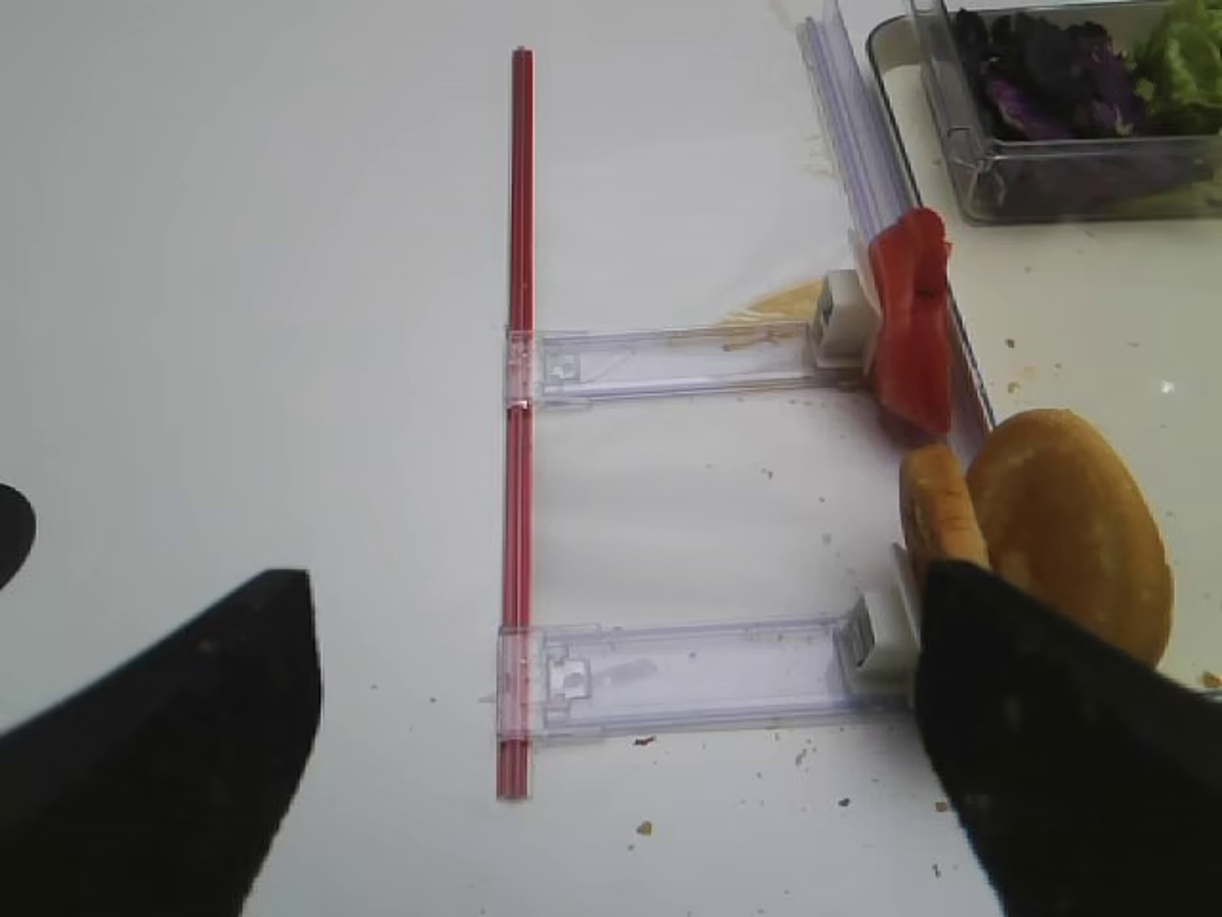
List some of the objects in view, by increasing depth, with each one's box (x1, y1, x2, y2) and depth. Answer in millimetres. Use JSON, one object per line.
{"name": "bread bun", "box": [899, 445, 989, 586], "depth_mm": 264}
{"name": "bread bun", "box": [966, 409, 1172, 665], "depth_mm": 269}
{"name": "red rod", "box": [496, 48, 535, 799], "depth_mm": 317}
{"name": "red tomato slice", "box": [869, 208, 951, 436], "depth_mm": 345}
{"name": "white cutting board", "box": [878, 61, 1222, 686], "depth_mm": 406}
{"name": "clear plastic container", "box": [907, 0, 1222, 224], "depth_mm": 427}
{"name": "clear plastic rail", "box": [798, 0, 911, 246], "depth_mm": 460}
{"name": "purple lettuce", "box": [955, 10, 1146, 141], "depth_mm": 460}

